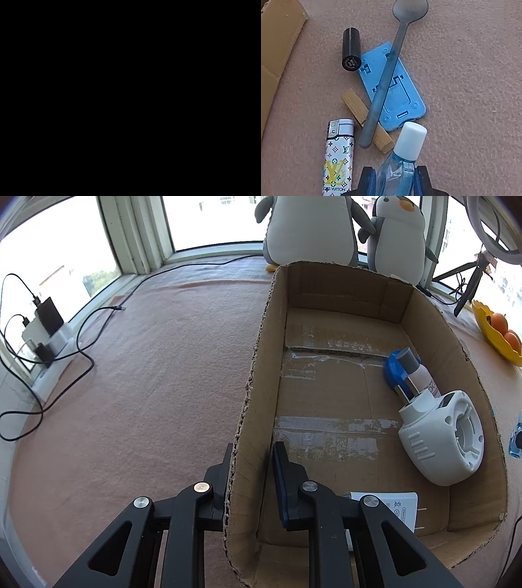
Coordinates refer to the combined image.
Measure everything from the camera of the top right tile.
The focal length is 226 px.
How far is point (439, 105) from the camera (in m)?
0.172
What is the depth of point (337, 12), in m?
0.242
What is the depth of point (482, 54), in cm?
18.1
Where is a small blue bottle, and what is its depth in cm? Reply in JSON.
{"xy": [398, 175], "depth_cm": 11.5}
